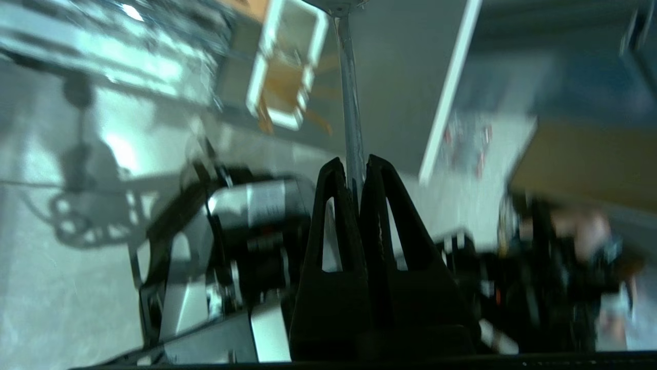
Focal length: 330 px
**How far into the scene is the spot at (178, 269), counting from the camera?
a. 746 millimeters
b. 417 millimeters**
a

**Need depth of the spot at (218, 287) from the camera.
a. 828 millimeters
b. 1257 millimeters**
a

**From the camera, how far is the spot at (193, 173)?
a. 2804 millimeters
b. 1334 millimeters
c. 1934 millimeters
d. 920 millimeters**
d

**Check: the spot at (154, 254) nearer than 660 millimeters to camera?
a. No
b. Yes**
a

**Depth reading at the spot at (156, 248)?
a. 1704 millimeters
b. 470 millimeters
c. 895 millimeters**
c

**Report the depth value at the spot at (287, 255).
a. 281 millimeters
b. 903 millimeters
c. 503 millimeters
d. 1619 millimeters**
b

